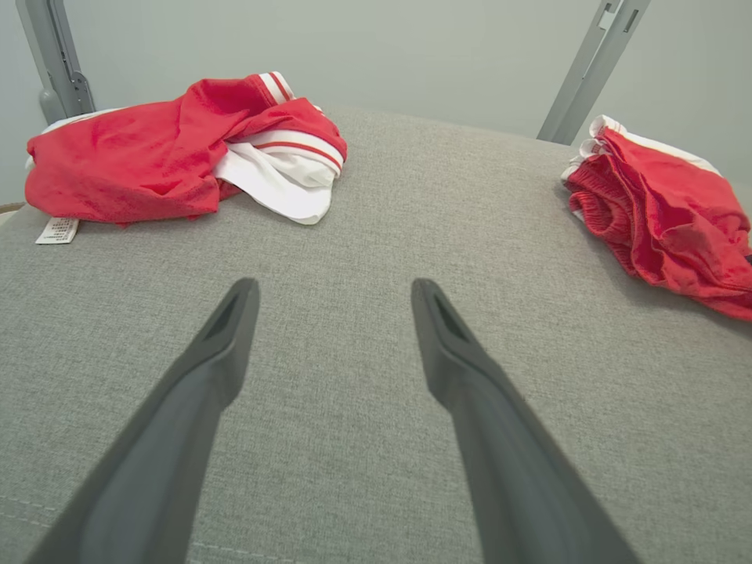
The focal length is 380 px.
the garment located at column 146, row 161 distance from lens (inches): 11.3
the garment located at column 146, row 161 major axis length (inches): 9.4
